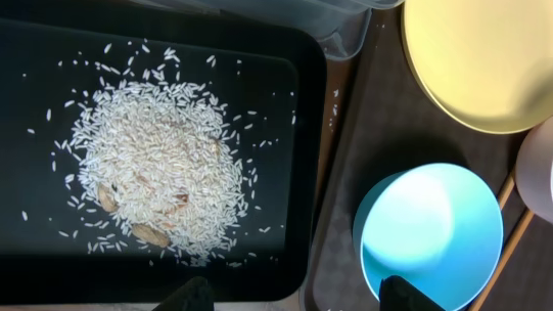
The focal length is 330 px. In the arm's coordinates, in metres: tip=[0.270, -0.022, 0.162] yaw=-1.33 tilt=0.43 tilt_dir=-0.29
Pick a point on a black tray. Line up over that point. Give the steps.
Black tray: at (42, 269)
Where the gripper would land: (243, 200)
Offset right in the picture ≈ -0.142 m
Offset up in the picture ≈ -0.047 m
Picture right, in the arm's axes = (cos(yaw), sin(yaw)) = (cos(-1.33), sin(-1.33)) = (0.238, -0.971)
Picture up, in the arm's axes = (-sin(yaw), cos(yaw)) = (0.971, 0.238)
Move = offset right * picture right + offset up * picture up = -0.142 * (0.238, -0.971) + (-0.047) * (0.971, 0.238) = (-0.079, 0.127) m
Goal = tip + move = (0.270, -0.022) + (-0.079, 0.127) = (0.191, 0.105) m
Length of the move = sqrt((-0.079)^2 + 0.127^2) = 0.150 m
Lined up before the move (within 0.02 m)? 0.150 >= 0.02, so no
